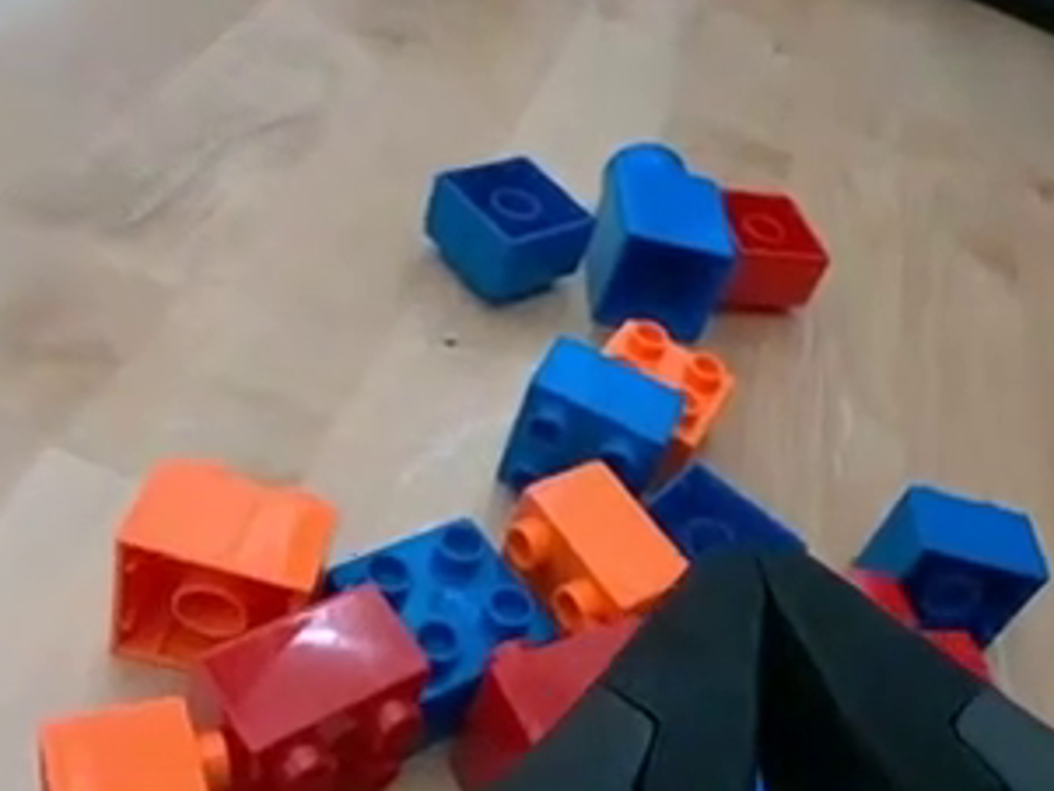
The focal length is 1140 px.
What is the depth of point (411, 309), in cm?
28.6
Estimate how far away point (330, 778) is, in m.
0.176
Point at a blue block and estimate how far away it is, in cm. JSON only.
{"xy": [954, 544], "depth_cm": 24.4}
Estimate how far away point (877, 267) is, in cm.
38.4
